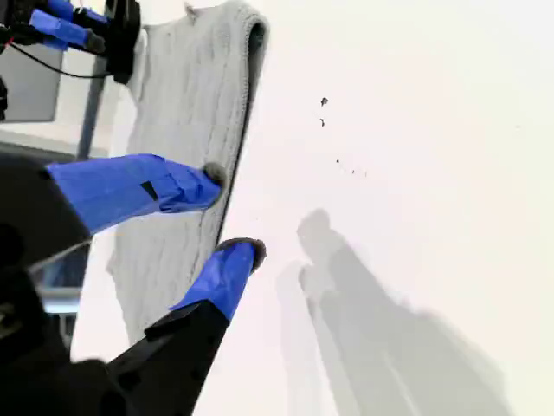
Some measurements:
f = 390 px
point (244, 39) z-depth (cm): 22
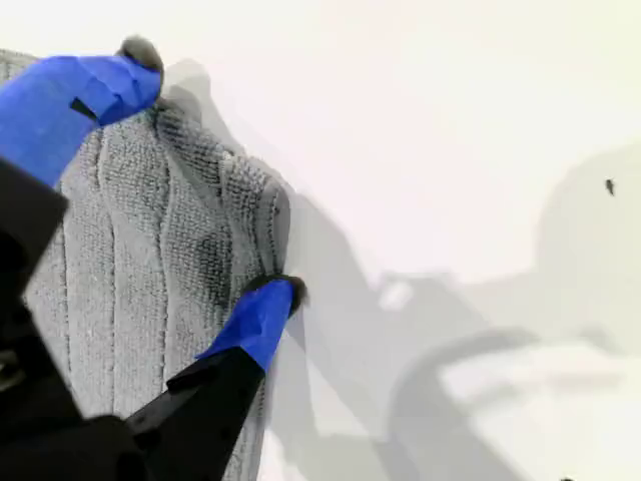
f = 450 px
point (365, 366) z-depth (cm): 15
